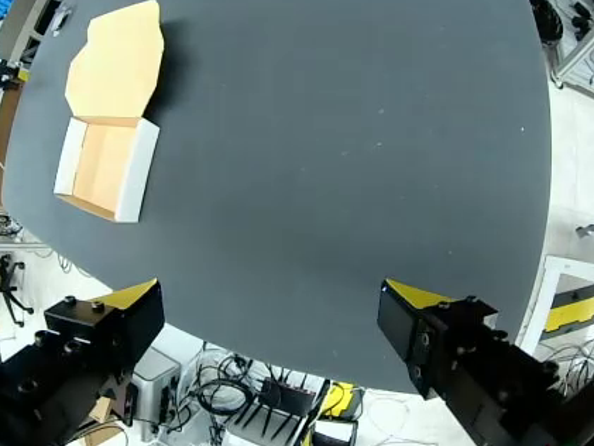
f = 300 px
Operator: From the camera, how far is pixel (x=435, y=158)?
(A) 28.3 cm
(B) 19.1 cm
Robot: A
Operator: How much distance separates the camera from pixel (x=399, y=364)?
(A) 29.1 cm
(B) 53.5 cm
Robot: A
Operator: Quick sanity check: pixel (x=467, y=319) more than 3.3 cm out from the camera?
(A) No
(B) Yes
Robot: B
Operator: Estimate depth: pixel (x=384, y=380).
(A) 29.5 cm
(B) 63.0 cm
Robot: A
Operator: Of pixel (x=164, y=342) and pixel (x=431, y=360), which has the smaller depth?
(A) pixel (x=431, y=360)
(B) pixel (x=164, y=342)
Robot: A
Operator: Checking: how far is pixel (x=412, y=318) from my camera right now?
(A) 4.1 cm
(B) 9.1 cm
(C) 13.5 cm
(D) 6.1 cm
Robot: B
